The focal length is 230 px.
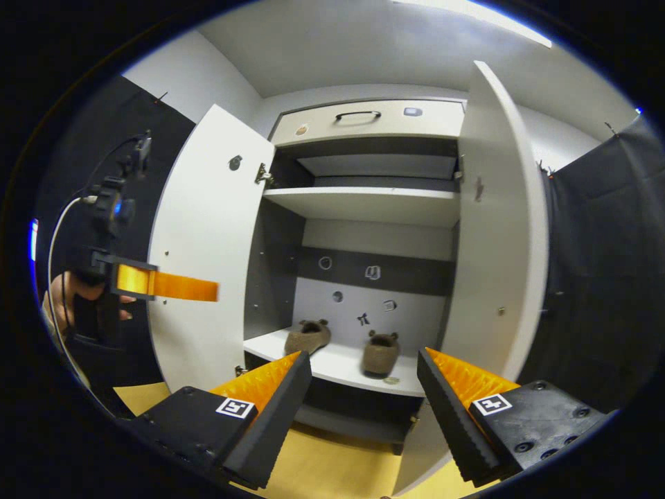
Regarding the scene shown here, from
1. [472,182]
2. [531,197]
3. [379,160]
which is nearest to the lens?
[531,197]

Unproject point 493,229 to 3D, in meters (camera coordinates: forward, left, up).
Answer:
(0.196, -0.177, 0.027)

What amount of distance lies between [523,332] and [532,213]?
106 mm

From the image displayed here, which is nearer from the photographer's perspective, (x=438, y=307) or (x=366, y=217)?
(x=438, y=307)

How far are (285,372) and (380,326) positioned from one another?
0.579 m

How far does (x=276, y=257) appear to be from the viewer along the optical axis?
2.124ft

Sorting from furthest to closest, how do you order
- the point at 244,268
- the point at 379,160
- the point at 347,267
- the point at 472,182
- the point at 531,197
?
1. the point at 347,267
2. the point at 379,160
3. the point at 244,268
4. the point at 472,182
5. the point at 531,197

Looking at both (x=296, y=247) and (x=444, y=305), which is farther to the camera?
(x=296, y=247)

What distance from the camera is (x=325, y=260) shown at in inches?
29.02

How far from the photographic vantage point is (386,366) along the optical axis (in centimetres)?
38.5

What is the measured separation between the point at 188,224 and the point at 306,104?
69.93 inches

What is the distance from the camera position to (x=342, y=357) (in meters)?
0.510

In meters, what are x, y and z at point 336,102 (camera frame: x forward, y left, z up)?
(0.505, 0.007, 0.481)

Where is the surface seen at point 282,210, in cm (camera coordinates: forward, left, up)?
(65.8, 15.4, 13.6)

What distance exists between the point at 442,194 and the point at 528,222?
0.306m

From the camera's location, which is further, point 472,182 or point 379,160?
point 379,160

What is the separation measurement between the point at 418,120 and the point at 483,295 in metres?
0.457

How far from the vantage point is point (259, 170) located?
1.688ft

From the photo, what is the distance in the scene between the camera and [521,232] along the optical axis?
0.429ft

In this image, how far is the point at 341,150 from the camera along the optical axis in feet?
1.824

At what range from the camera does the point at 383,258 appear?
2.183 ft

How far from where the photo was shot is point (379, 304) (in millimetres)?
645

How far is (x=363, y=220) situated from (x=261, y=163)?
37.2cm
